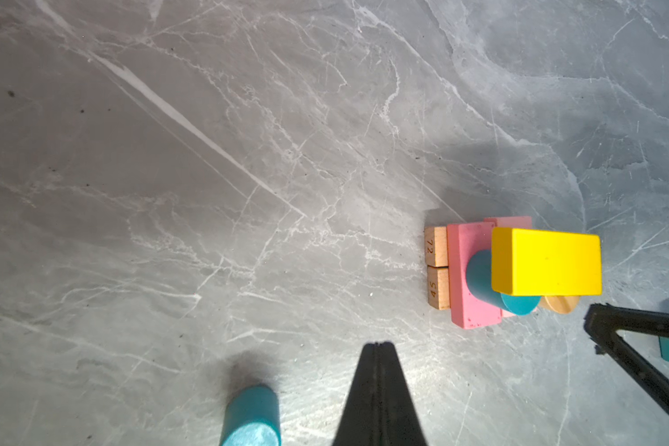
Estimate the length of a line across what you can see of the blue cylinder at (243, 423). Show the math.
Actual span ≈ 2.7 cm
Edge pixels: (223, 423), (279, 423)
Span in pixels = 279 - 223 = 56 px
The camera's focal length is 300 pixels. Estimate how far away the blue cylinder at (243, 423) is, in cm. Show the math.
Depth = focal length · actual span / span in pixels = 300 · 2.7 / 56 = 14.5 cm
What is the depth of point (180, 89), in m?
0.170
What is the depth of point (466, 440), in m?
0.212
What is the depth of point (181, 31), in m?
0.172
